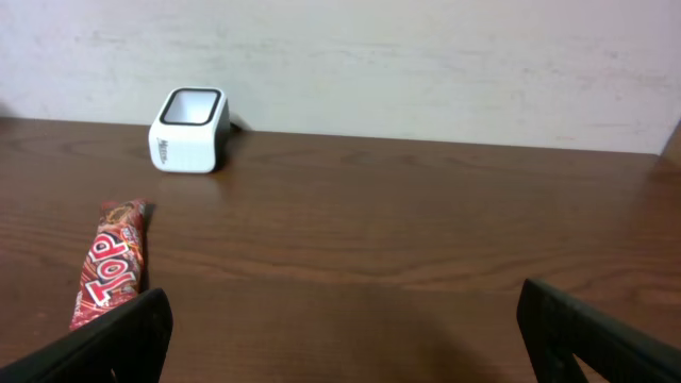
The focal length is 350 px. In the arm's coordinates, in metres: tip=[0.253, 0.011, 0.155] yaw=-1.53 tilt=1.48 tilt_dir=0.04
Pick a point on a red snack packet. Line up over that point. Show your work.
Red snack packet: pixel (114, 262)
Spot straight below the gripper: below the picture
Offset right in the picture ≈ -0.194 m
Offset up in the picture ≈ 0.165 m
Picture right, in the arm's axes = (cos(yaw), sin(yaw)) = (cos(-1.53), sin(-1.53)) = (0.041, -0.999)
Picture up, in the arm's axes = (-sin(yaw), cos(yaw)) = (0.999, 0.041)
Move = offset right × picture right + offset up × picture up = -0.194 × (0.041, -0.999) + 0.165 × (0.999, 0.041) = (0.157, 0.201) m
Goal = tip + move = (0.253, 0.011) + (0.157, 0.201) = (0.410, 0.212) m
Distance to move = √(0.157² + 0.201²) = 0.255 m
Lined up before moving (within 0.02 m)? 0.255 ≥ 0.02, so no
